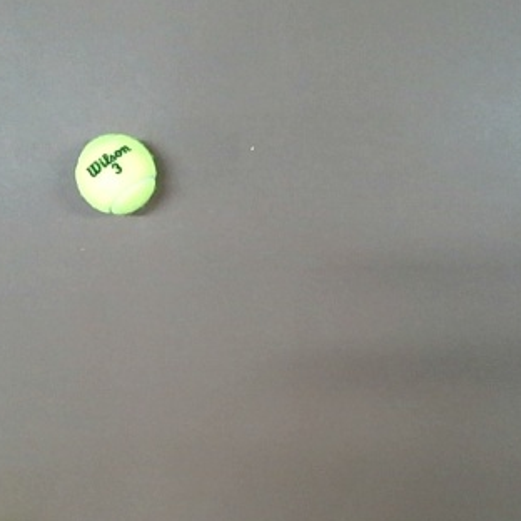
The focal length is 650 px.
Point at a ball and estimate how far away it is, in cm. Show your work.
Location: (116, 166)
Edge pixels: (75, 174), (156, 174)
Apparent span = 156 - 75 = 81 px
Real span ≈ 6.7 cm
Depth = focal length * real span / apparent span = 650 * 6.7 / 81 = 53.8 cm
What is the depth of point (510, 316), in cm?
61.9
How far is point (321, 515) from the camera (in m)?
0.661
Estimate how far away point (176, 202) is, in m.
0.601
